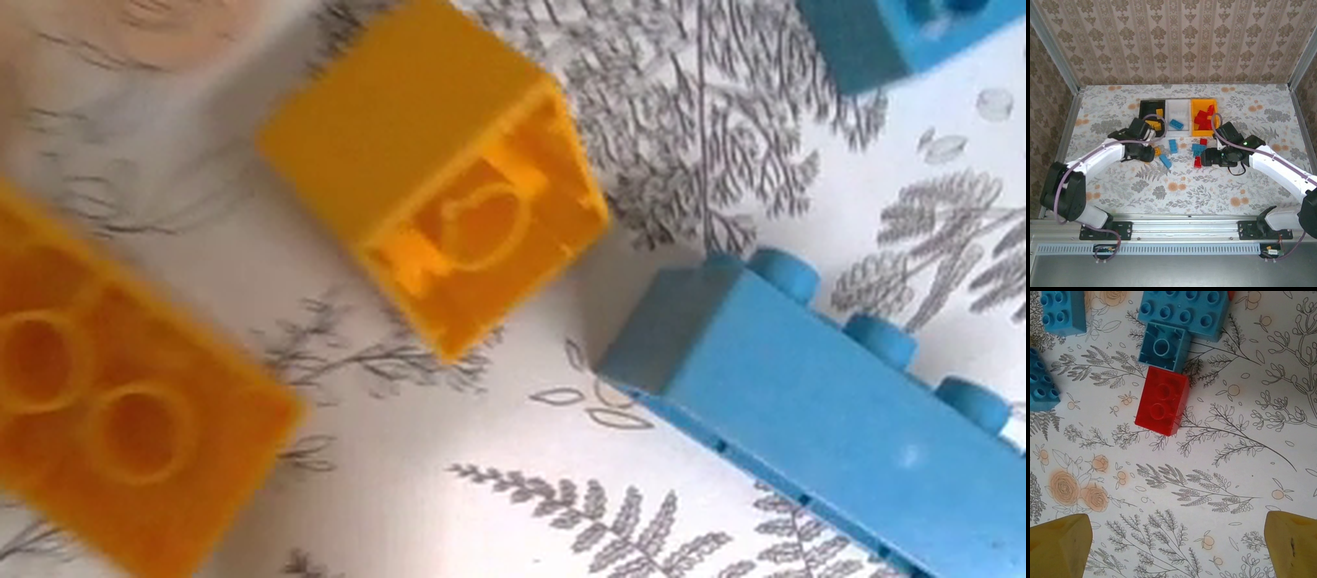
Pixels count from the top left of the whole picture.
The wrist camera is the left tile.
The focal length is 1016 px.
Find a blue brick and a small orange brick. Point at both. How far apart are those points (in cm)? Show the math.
Blue brick: at (860, 443), depth ≈ 12.6 cm
Small orange brick: at (437, 165), depth ≈ 11.9 cm
Difference in the image plane ≈ 6.3 cm
Depth difference = 12.6 − 11.9 = 0.7 cm
Straight-line distance = √(difference in the image plane² + depth difference²) = √(6.3² + 0.7²) = 6.3 cm
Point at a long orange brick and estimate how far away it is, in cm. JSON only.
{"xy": [30, 355], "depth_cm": 13.1}
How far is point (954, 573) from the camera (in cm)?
12.9
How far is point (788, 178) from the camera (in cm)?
15.3
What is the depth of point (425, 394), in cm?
15.3
